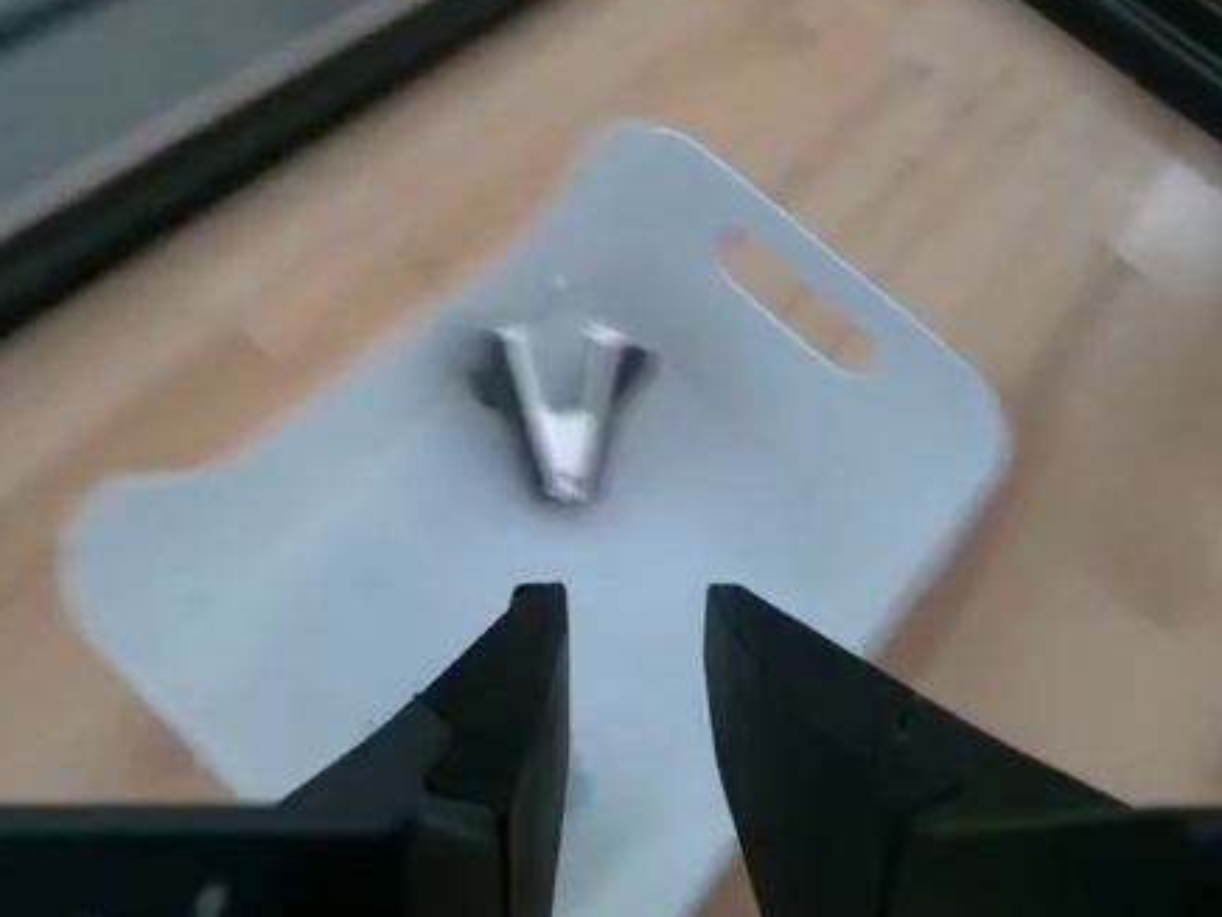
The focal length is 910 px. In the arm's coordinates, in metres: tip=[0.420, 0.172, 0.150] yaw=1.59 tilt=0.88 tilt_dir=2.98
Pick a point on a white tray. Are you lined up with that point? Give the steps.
White tray: pixel (287, 576)
Where the gripper would land if it went straight down: (479, 826)
Offset right in the picture ≈ -0.058 m
Offset up in the picture ≈ 0.065 m
Picture right, in the arm's axes = (cos(yaw), sin(yaw)) = (cos(1.59), sin(1.59)) = (-0.019, 1.000)
Picture up, in the arm's axes = (-sin(yaw), cos(yaw)) = (-1.000, -0.019)
Move = offset right * picture right + offset up * picture up = -0.058 * (-0.019, 1.000) + 0.065 * (-1.000, -0.019) = (-0.064, -0.059) m
Goal = tip + move = (0.420, 0.172) + (-0.064, -0.059) = (0.356, 0.113) m
Length of the move = sqrt((-0.064)^2 + (-0.059)^2) = 0.087 m
Lined up (within 0.02 m)? 0.087 >= 0.02, so no
